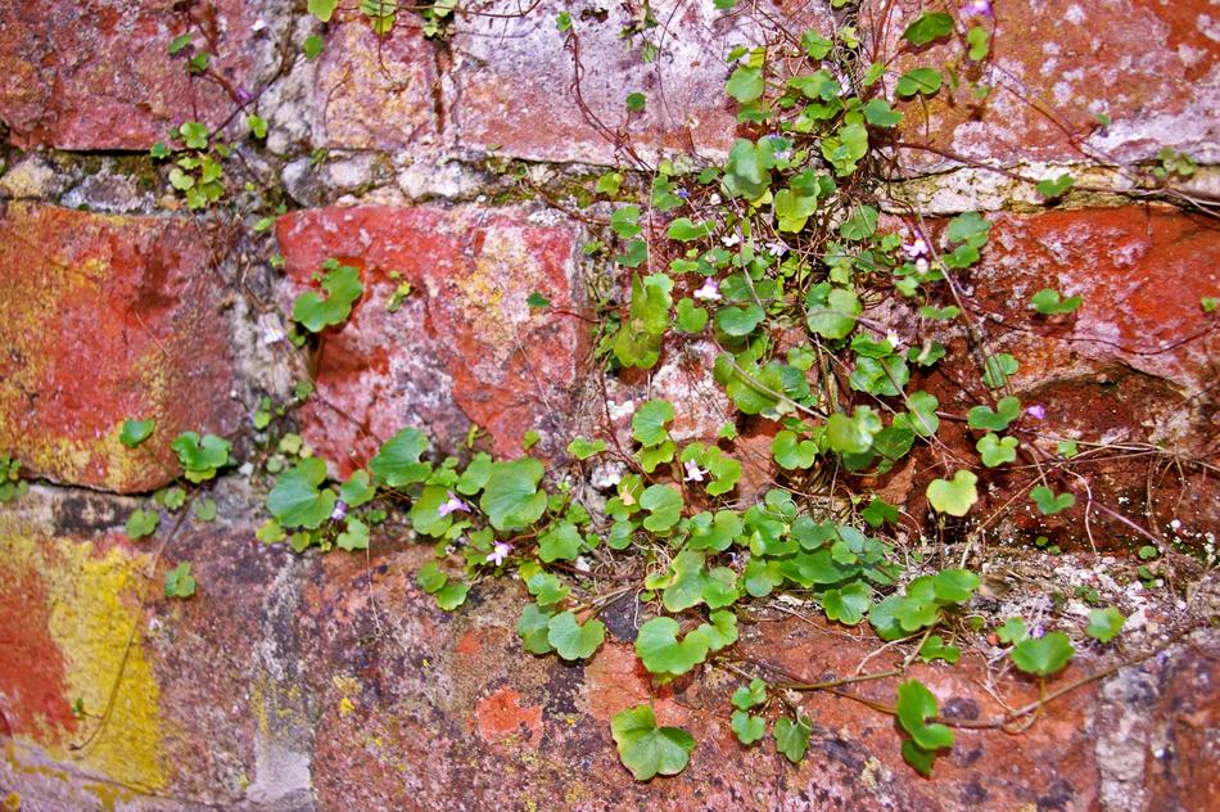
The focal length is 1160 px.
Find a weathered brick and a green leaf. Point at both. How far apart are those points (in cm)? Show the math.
Weathered brick: pixel (439, 325), depth ≈ 44.8 cm
Green leaf: pixel (650, 744), depth ≈ 39.5 cm
Offset across the image ≈ 16.6 cm
Depth offset = 44.8 - 39.5 = 5.3 cm
Straight-line distance = sqrt(offset across the image^2 + depth offset^2) = sqrt(16.6^2 + 5.3^2) = 17.4 cm
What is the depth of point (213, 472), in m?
0.48
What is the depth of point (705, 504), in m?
0.44
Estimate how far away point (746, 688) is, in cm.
39.7
